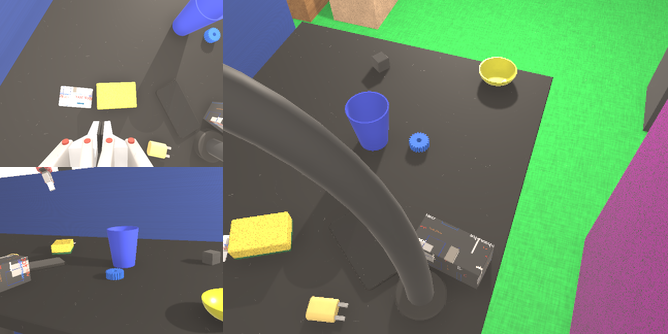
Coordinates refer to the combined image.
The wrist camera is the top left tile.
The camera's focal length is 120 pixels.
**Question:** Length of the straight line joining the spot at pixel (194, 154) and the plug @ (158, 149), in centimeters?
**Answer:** 12.9 cm

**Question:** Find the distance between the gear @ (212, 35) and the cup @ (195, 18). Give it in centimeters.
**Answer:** 13.8 cm

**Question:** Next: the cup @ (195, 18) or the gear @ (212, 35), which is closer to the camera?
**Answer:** the cup

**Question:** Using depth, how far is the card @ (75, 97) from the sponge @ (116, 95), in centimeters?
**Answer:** 11.1 cm

